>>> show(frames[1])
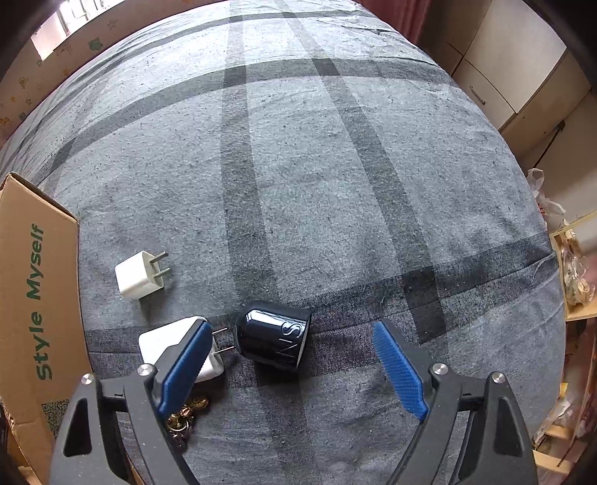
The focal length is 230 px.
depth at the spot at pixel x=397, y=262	15 cm.
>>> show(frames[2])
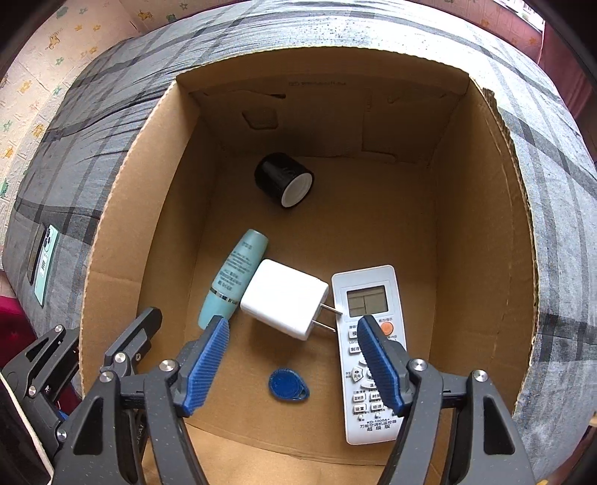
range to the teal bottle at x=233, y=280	16 cm.
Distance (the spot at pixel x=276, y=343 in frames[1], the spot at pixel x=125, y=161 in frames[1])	24 cm.
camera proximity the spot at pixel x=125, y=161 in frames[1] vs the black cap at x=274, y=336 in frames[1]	The black cap at x=274, y=336 in frames[1].
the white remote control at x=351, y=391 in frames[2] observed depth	13 cm.
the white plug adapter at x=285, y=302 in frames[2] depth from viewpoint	15 cm.
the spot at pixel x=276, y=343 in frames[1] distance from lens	11 cm.
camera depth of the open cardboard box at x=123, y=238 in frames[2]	11 cm.
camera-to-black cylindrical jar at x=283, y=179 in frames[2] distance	17 cm.
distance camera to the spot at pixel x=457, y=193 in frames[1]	17 cm.
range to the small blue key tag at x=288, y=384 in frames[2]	16 cm.
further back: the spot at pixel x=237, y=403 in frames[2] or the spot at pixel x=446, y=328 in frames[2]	The spot at pixel x=237, y=403 in frames[2].
